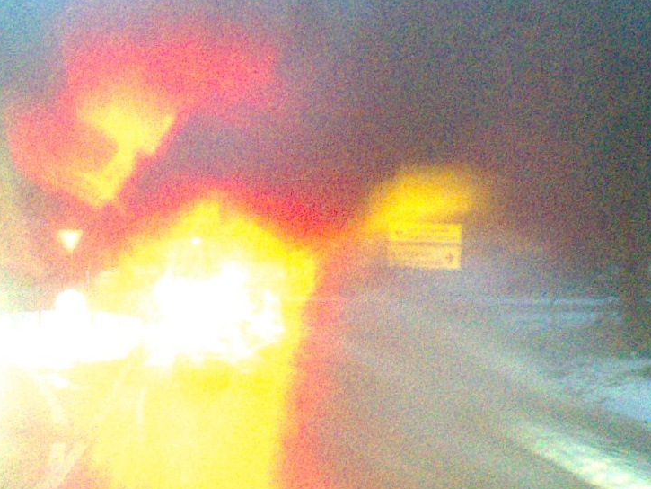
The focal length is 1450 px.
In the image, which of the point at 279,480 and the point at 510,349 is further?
the point at 510,349

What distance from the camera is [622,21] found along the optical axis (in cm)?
3381

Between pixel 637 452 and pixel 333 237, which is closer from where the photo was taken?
pixel 637 452

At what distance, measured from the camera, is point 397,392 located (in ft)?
144

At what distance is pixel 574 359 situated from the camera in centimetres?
3289

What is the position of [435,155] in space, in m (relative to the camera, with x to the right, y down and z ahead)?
(3.31, -2.54, 43.91)

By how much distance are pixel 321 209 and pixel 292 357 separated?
20.6 m

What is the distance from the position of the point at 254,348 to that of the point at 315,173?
20994 mm

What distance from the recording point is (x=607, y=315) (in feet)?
124

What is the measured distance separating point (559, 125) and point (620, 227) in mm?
3231

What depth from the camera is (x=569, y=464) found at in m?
13.2

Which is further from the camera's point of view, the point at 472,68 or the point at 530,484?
the point at 472,68

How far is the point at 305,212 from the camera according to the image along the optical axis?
4412 cm

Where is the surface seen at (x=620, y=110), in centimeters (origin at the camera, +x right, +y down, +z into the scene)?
(691, -298, 3447)

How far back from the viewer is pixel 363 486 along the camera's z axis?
1153cm

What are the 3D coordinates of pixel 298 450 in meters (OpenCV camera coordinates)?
(-0.26, 1.93, 14.16)

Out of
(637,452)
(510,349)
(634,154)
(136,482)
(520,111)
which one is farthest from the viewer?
(520,111)

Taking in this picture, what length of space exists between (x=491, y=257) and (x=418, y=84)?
5.42 m

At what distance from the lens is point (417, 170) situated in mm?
44005

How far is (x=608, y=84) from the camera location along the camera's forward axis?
30.4 m

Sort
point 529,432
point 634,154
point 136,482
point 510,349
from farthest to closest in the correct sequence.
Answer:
point 510,349 > point 634,154 > point 529,432 > point 136,482

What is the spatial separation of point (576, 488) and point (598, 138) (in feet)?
67.2

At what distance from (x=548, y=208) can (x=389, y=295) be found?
534cm
